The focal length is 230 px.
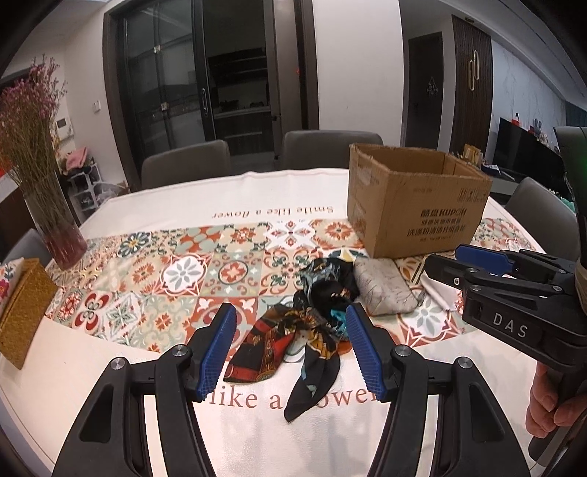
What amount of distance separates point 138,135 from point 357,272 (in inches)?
76.54

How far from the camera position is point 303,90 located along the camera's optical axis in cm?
120.7

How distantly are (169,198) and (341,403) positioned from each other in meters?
0.671

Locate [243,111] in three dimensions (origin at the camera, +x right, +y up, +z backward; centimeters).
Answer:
(-69.1, 201.4, -279.3)

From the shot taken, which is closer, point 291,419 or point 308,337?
point 291,419

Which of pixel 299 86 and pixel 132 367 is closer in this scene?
pixel 132 367

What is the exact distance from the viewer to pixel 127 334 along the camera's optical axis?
25.4cm

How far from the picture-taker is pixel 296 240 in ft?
1.324

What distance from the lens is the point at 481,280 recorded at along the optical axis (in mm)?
88

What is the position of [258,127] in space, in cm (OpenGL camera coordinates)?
(-47.6, 181.6, -298.4)

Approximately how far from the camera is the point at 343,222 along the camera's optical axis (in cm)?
44.0

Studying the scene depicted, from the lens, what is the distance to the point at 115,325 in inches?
10.43

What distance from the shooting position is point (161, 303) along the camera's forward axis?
0.301 m

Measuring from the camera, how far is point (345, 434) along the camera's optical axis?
0.162 meters

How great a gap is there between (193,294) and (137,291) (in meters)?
0.115

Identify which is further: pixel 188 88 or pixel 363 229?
pixel 188 88

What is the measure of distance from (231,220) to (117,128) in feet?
5.539
